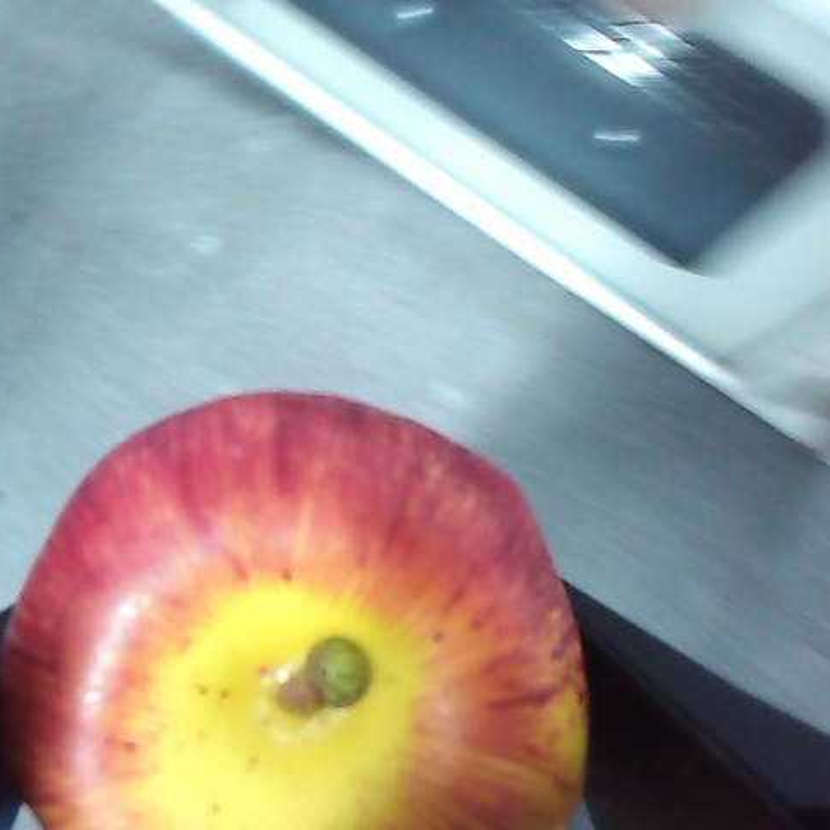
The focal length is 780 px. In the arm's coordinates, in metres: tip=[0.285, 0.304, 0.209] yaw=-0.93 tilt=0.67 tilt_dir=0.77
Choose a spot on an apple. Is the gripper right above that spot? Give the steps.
Apple: pixel (296, 651)
Where the gripper would land: (307, 599)
Gap right in the image ~ 0.003 m
Gap up in the image ~ -0.007 m
Image right, in the arm's axes = (cos(yaw), sin(yaw)) = (cos(-0.93), sin(-0.93)) = (0.598, -0.802)
Image up, in the arm's axes = (-sin(yaw), cos(yaw)) = (0.802, 0.598)
Move = gap right * image right + gap up * image up = 0.003 * (0.598, -0.802) + (-0.007) * (0.802, 0.598) = (-0.004, -0.007) m
Goal = tip + move = (0.285, 0.304) + (-0.004, -0.007) = (0.281, 0.297) m
Distance to move = sqrt((-0.004)**2 + (-0.007)**2) = 0.008 m
Lined up (within 0.02 m)? 0.008 < 0.02, so yes
